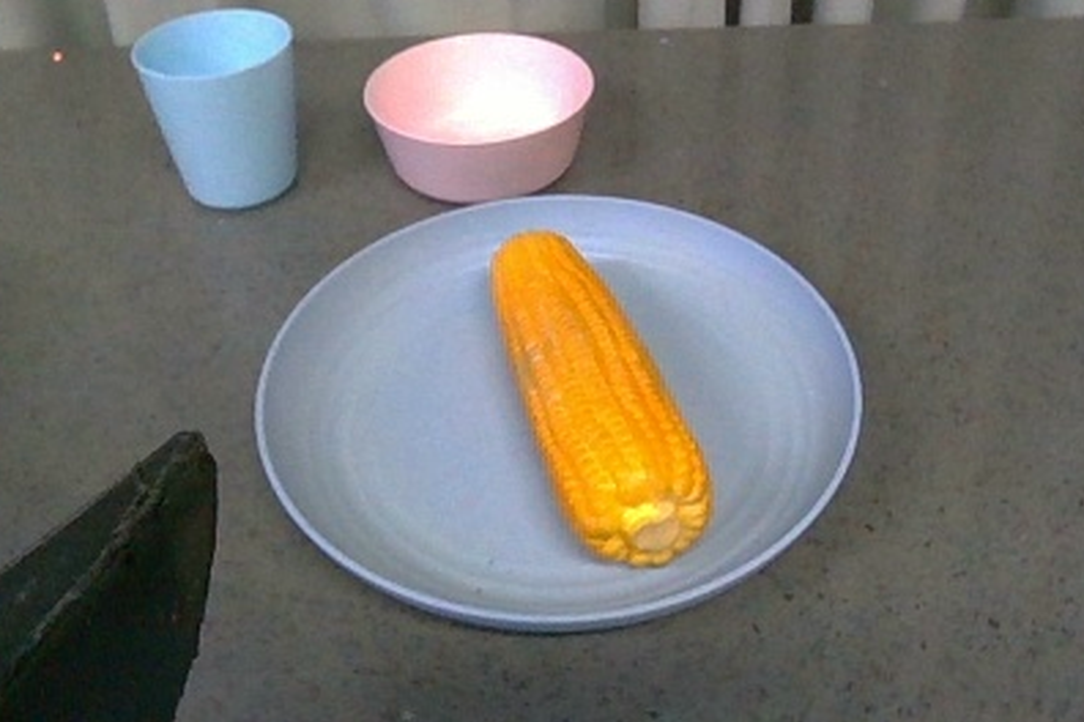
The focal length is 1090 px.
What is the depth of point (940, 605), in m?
0.352
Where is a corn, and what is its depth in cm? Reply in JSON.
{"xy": [622, 458], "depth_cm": 34.7}
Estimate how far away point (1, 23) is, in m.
0.715
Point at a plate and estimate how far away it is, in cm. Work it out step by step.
Pixel: (392, 430)
Endpoints: (255, 414), (860, 414)
Span in the image = 860 - 255 = 605 px
Physical span ≈ 21.7 cm
Depth = focal length * physical span / span in the image = 1090 * 21.7 / 605 = 39.1 cm
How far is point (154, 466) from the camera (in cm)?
9.1
